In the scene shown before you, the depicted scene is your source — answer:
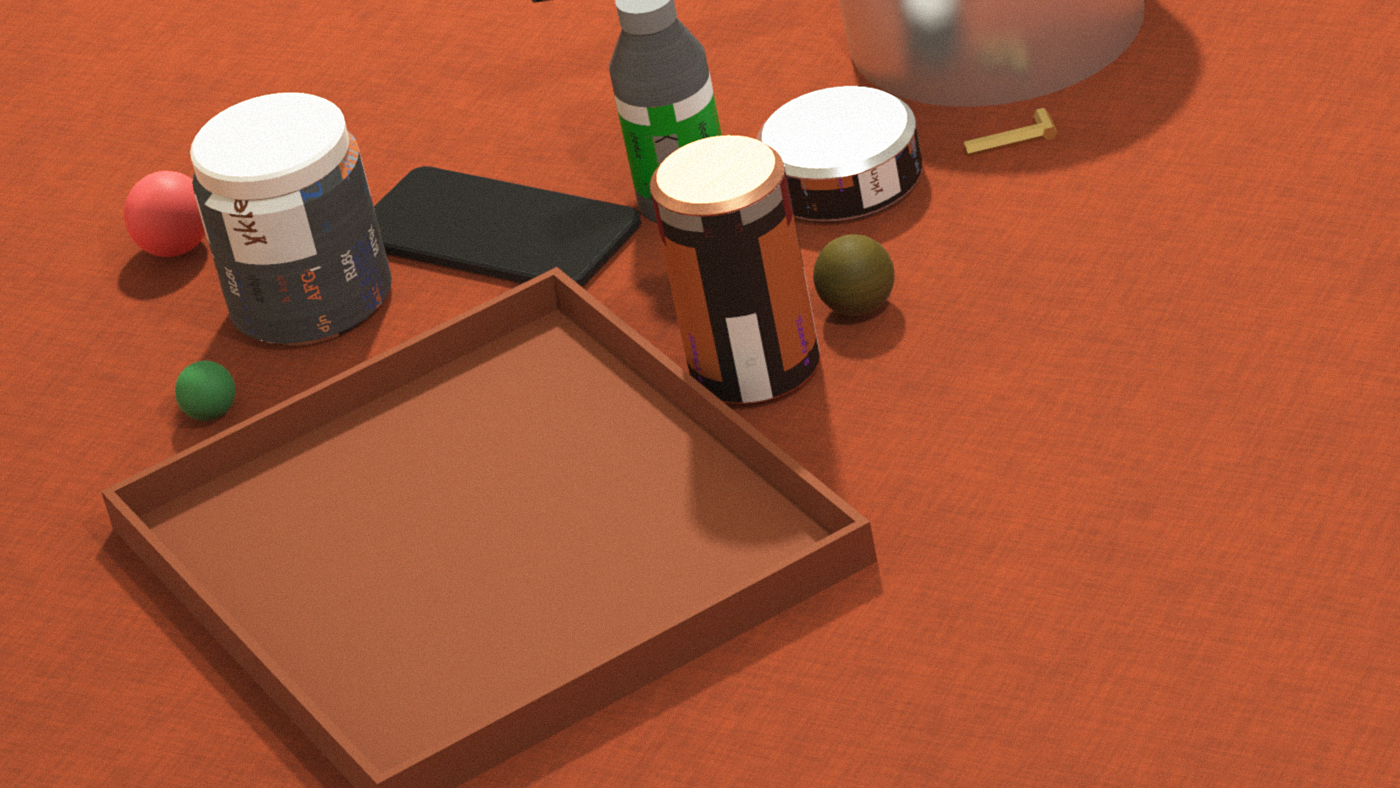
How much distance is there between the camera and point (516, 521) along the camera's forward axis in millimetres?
2058

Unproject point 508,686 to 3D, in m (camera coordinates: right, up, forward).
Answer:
(-0.088, -0.135, 1.957)

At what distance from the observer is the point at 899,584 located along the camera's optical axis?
1.974 meters

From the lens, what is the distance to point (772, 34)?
238.8 cm

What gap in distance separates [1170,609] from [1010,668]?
0.260 feet

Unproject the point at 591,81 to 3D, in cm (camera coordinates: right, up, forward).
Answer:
(-6.1, 17.5, 238.0)

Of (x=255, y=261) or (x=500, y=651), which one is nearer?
(x=500, y=651)

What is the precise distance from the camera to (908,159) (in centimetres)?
222.1

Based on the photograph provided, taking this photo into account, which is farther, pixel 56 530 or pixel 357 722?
pixel 56 530

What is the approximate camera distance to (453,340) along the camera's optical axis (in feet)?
7.123

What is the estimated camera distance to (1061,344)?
2.104 m

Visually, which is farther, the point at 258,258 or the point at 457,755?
the point at 258,258

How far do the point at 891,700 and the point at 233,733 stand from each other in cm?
30.9

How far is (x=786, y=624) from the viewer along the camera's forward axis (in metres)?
1.964

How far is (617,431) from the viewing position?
2.103 metres

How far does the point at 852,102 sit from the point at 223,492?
0.400 m

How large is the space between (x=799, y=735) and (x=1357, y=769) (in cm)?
25.0
